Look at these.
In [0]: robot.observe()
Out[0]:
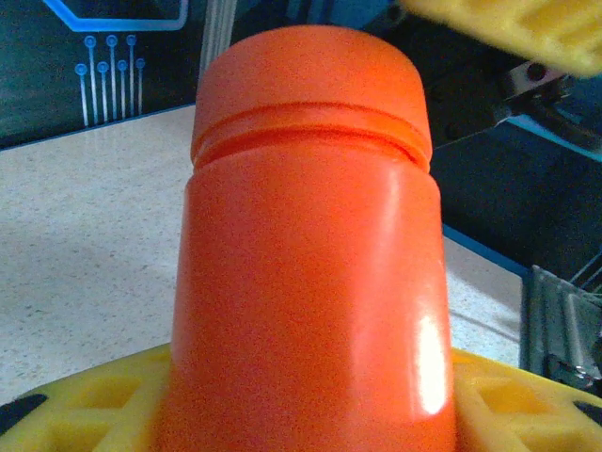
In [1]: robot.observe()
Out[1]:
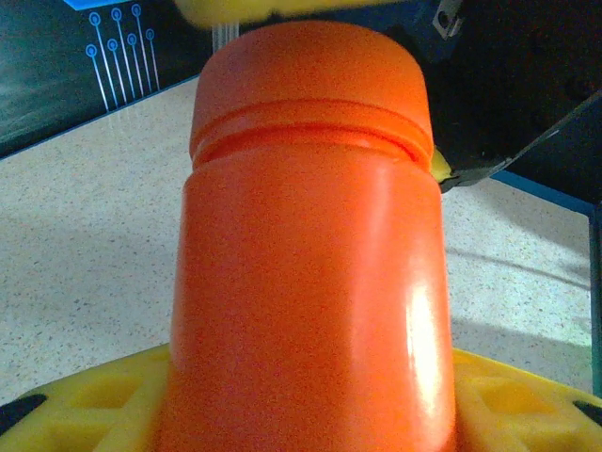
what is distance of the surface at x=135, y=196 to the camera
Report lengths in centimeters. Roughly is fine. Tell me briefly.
45 cm from the camera.
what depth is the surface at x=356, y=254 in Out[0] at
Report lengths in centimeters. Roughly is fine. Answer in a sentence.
It's 6 cm away.
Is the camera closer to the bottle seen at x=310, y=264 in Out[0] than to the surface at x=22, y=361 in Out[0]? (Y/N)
Y
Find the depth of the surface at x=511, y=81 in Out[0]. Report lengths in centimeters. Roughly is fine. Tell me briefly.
Roughly 12 cm from the viewpoint.
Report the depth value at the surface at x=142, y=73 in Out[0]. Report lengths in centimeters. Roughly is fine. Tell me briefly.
Depth: 65 cm.
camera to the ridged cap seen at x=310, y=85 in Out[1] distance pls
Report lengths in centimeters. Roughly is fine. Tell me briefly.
Maybe 6 cm.
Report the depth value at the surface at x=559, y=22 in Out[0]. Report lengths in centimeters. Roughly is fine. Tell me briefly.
Close to 6 cm.
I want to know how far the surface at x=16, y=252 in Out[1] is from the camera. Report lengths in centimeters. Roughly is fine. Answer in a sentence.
It's about 37 cm away.
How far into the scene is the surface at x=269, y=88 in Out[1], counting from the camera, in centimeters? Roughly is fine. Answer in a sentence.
The depth is 6 cm.
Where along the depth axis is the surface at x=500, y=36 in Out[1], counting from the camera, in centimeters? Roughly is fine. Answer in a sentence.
The depth is 10 cm.
